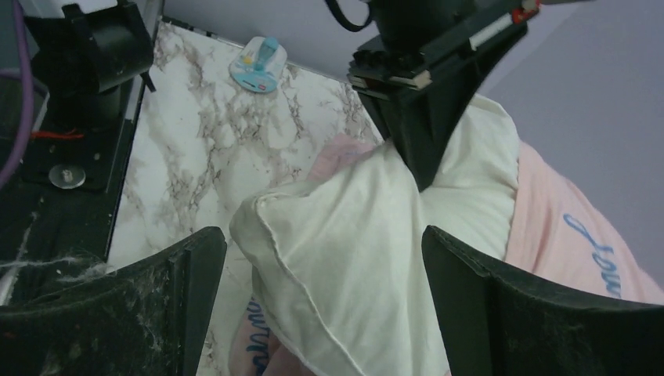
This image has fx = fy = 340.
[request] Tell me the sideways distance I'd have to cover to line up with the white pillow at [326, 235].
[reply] 1 mm to the right
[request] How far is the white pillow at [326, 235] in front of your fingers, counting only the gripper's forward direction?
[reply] 20 mm
